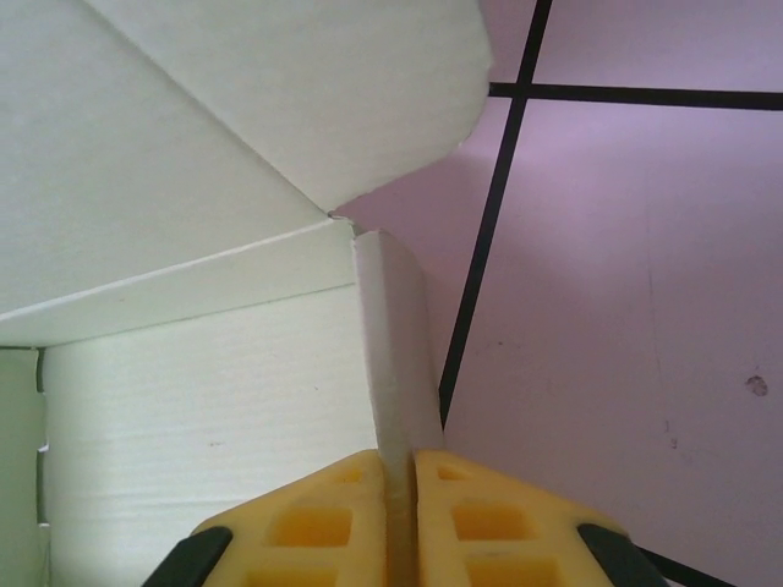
Input: Estimate the camera's range to the box near (226,335). (in millimeters)
Output: approximately 148 millimetres
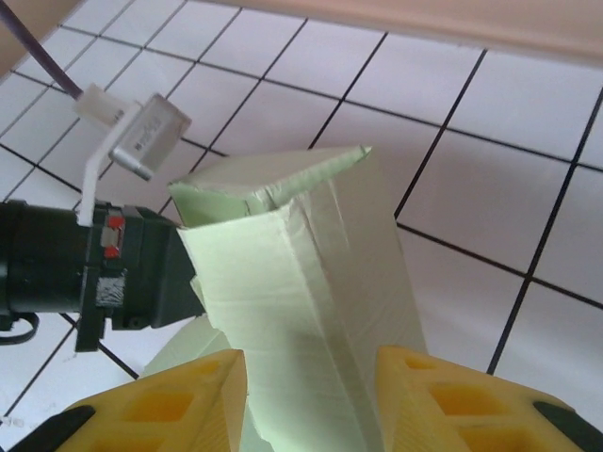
Input: Estimate the camera's range to the paper box near (289,235). (in millimeters)
Output: approximately 96 millimetres
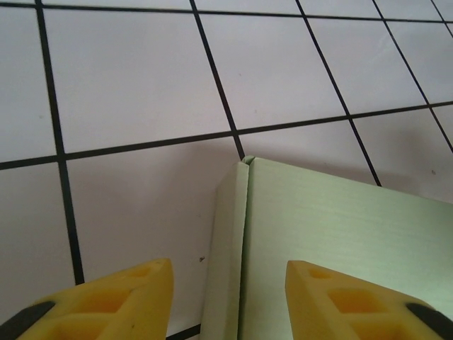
Input: Estimate the camera's range to the box near (282,212). (in millimeters)
Output: approximately 124 millimetres
